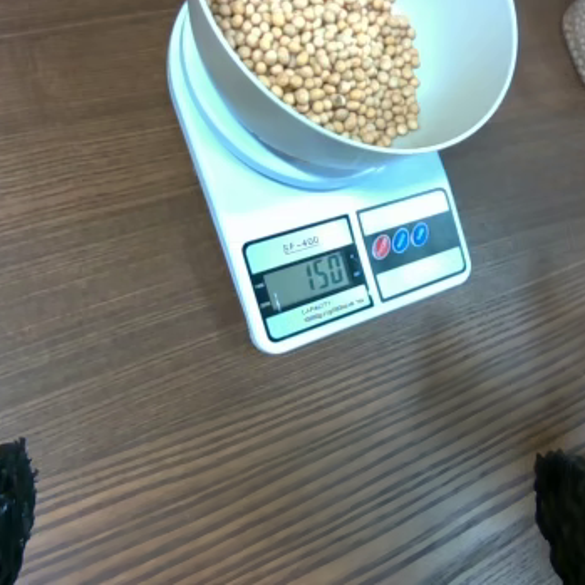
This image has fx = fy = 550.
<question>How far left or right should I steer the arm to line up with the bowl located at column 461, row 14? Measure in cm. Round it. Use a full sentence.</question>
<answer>To be in line with the bowl located at column 461, row 14, the fingertips should slide 9 cm to the right.</answer>
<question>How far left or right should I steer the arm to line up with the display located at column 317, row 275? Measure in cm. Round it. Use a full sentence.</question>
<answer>To be in line with the display located at column 317, row 275, the fingertips should slide 1 cm to the right.</answer>
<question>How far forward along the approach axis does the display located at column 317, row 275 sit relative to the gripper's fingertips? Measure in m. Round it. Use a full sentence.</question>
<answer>Looking down the gripper's axis, the fingertips are behind the display located at column 317, row 275 by 0.20 m.</answer>
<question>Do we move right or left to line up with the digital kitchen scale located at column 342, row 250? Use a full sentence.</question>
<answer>Aligning the TCP with the digital kitchen scale located at column 342, row 250 requires a shift to the right.</answer>
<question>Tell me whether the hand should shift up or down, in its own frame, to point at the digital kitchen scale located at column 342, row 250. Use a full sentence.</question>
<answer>For pointing at the digital kitchen scale located at column 342, row 250, the required vertical shift in the tool frame is down.</answer>
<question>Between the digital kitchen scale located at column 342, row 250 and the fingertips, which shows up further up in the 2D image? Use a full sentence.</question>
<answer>The digital kitchen scale located at column 342, row 250 is further up in the 2D image.</answer>
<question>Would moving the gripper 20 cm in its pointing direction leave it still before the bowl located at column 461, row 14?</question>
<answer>Yep.</answer>
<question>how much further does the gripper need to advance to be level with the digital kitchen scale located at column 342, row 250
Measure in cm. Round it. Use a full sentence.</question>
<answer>The forward offset of the digital kitchen scale located at column 342, row 250 from the gripper's fingertips along the tool axis is 22 cm.</answer>
